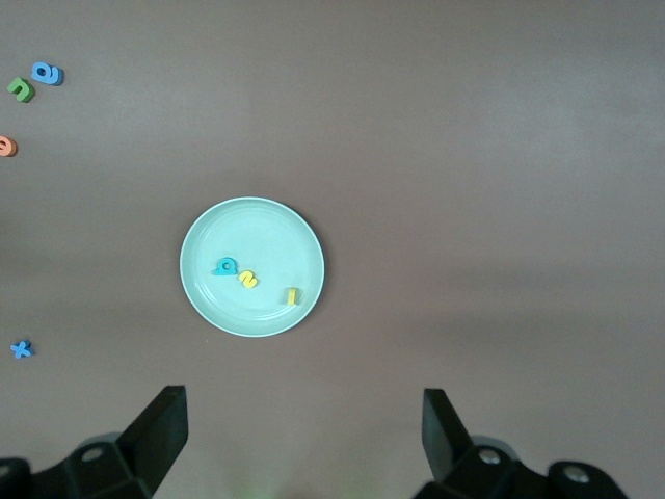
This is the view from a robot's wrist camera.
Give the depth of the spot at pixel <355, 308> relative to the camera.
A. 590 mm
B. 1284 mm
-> A.
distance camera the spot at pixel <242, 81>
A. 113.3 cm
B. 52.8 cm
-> B.
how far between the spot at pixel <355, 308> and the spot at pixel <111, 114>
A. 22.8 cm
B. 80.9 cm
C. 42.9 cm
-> C.
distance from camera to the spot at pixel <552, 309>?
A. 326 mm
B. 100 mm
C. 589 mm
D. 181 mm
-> C.
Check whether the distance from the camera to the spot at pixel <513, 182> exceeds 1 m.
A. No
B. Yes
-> A.
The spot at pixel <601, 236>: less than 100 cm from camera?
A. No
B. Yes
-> B.
